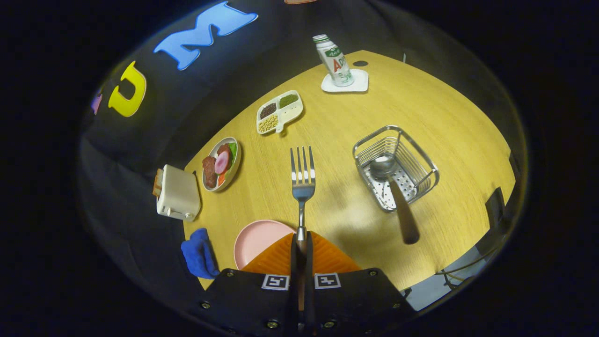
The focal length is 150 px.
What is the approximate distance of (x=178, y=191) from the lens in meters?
0.368

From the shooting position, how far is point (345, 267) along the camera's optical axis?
81 mm

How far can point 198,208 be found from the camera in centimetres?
42.2

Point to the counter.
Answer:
[458,140]

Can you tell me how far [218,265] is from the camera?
32.4cm

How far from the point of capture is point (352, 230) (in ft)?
0.746

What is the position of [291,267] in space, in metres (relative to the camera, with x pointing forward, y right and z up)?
(0.083, -0.008, -0.070)

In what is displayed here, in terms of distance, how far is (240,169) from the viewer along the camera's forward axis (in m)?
0.408

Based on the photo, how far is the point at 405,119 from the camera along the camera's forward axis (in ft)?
0.809

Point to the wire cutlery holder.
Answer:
(395, 166)

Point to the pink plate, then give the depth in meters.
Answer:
(257, 239), 0.287 meters

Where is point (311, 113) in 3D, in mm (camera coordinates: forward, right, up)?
(368, 20, 181)

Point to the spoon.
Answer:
(395, 196)

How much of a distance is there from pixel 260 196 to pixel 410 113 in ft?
1.308

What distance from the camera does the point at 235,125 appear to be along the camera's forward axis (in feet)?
1.752

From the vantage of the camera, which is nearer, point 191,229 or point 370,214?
point 370,214

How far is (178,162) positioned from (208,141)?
26.0 cm

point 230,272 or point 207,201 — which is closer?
point 230,272

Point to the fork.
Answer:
(303,180)

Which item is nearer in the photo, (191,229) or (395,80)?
(395,80)

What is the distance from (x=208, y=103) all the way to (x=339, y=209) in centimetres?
61.9

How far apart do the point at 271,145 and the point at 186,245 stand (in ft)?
1.478
